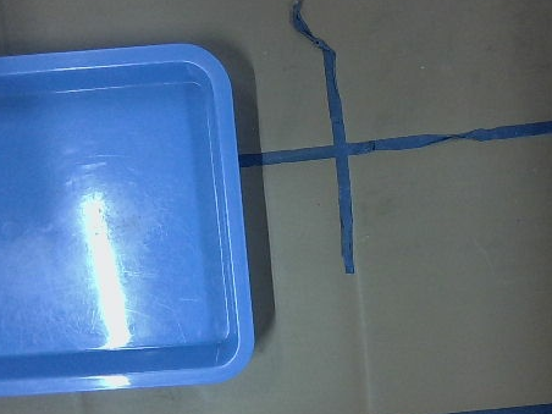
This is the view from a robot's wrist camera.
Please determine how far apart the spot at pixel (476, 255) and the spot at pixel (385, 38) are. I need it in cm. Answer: 19.0 cm
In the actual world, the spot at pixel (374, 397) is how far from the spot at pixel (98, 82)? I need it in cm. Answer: 34.3 cm
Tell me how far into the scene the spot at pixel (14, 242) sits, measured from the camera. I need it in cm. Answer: 49.0 cm
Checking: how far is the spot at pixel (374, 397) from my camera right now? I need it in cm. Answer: 47.9 cm
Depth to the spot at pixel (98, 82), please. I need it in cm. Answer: 45.9 cm
